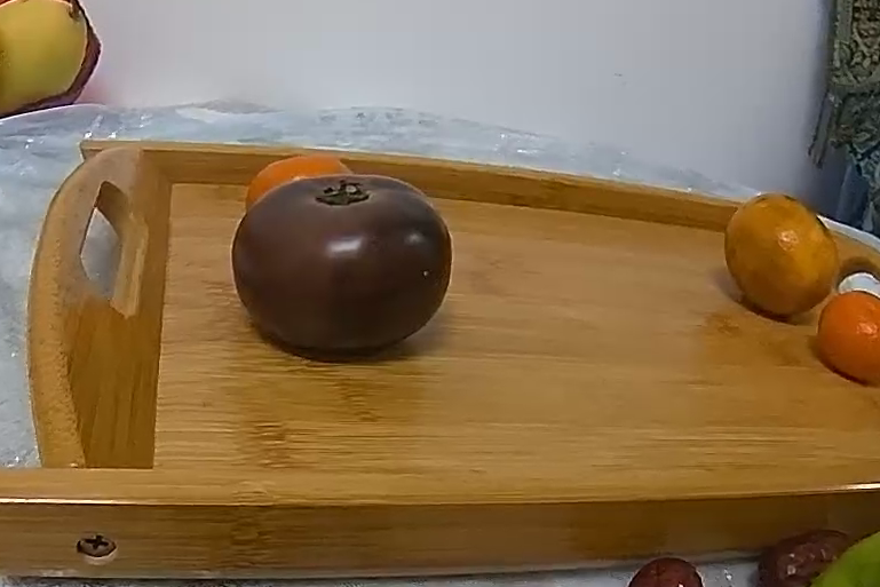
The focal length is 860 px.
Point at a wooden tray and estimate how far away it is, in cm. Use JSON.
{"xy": [592, 402], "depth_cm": 24.7}
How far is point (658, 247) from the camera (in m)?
0.38
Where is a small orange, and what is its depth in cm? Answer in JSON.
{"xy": [858, 330], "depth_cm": 27.6}
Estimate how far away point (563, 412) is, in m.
0.24
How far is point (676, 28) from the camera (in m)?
0.69
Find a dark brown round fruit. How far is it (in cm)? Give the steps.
Pixel: (337, 262)
Opposite edges: (232, 266), (450, 266)
Span in pixels = 450 - 232 = 218 px
True span ≈ 6.3 cm
Distance = focal length * true span / span in pixels = 860 * 6.3 / 218 = 24.9 cm
